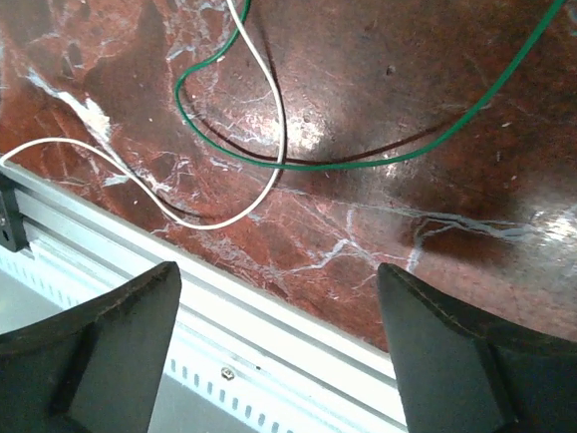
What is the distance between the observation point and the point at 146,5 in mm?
167

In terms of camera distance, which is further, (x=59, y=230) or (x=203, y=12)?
(x=59, y=230)

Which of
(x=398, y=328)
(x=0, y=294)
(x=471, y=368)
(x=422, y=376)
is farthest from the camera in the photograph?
(x=0, y=294)

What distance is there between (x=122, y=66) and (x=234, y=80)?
0.07 meters

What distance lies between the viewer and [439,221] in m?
0.15

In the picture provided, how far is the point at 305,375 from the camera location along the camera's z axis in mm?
228

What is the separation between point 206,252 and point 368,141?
0.12 m

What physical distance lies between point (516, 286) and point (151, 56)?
0.597ft

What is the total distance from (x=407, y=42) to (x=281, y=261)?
11.4 cm

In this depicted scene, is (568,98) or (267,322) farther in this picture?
(267,322)

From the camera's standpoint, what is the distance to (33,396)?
0.197 ft

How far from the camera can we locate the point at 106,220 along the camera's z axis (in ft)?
0.82

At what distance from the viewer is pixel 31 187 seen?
27.4 cm

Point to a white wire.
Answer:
(283, 130)

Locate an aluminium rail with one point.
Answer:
[258,328]

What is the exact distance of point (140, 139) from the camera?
205mm

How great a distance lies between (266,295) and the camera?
0.704 feet

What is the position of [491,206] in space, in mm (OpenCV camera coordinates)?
(72, -4, 140)

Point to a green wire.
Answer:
(429, 147)

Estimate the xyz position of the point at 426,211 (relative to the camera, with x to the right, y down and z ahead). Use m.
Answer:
(0.053, -0.002, 0.152)
